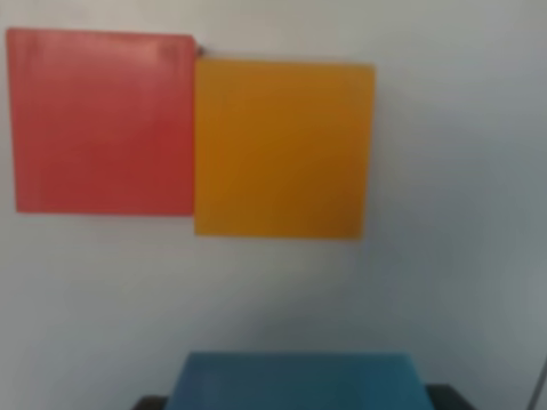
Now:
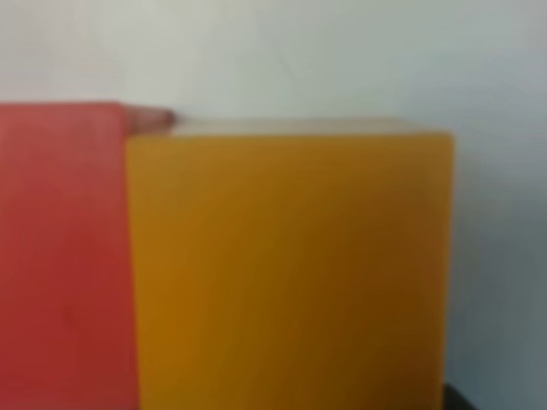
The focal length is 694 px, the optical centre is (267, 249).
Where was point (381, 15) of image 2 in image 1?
out of view
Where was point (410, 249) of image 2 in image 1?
[331, 80]
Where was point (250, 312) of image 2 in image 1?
[243, 120]
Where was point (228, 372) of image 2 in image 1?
[231, 158]
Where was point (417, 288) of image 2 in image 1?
[336, 103]
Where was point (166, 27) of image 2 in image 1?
out of view
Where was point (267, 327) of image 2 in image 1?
[253, 129]
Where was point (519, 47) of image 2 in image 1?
out of view
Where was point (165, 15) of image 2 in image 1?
out of view
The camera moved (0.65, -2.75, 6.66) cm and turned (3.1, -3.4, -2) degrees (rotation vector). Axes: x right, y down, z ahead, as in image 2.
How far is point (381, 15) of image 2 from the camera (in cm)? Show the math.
Match in image 1: out of view, so can't triangulate
Depth by eye ~ 12.2 cm
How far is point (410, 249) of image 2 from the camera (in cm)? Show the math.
Match in image 1: (331, 80)
Lens distortion: small
Corrected for the turn = (331, 80) rotated by (-3.1, 3.4, 2) degrees = (377, 121)
Shift in y = 121 - 249 = -128 px
Pixels from centre = 121 - 249 = -128 px
Depth = (focal length * move down - pixels from centre * move ahead) / shift = (694 * (-2.75) - (-128) * 6.66) / (-128) = (-1908.5 - (-852.48)) / (-128) = -1056.02 / (-128) = 8.3 cm
